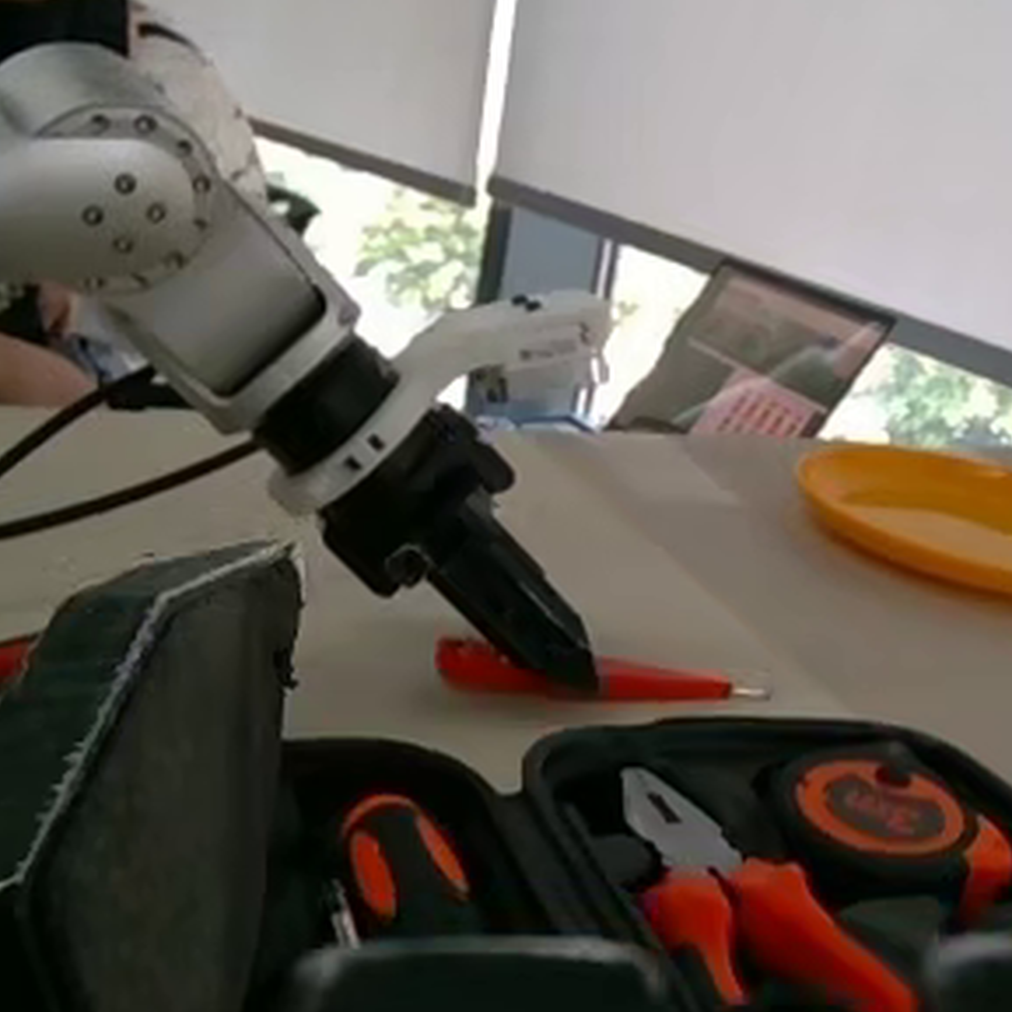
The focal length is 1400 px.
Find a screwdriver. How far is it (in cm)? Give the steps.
Location: (404, 870)
Endpoints: (352, 887), (456, 856)
Size in the image = sqrt((456 - 352)^2 + (887 - 856)^2) = 109 px
Physical size: about 2.4 cm
Distance from the camera = focal length * physical size / size in the image = 1400 * 2.4 / 109 = 30.8 cm
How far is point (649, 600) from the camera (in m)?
0.575
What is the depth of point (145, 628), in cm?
7.3
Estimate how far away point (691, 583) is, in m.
0.603
